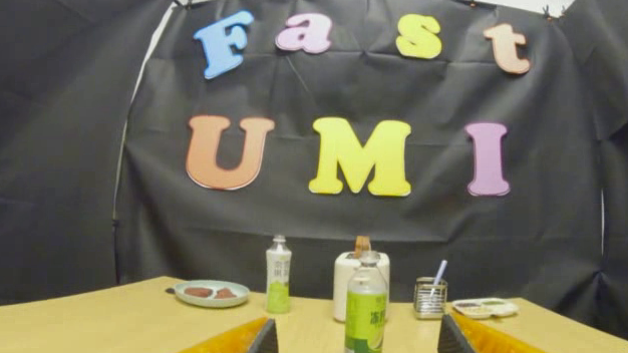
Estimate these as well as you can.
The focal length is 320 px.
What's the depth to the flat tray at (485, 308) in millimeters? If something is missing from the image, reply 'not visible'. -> Estimated at 655 millimetres.
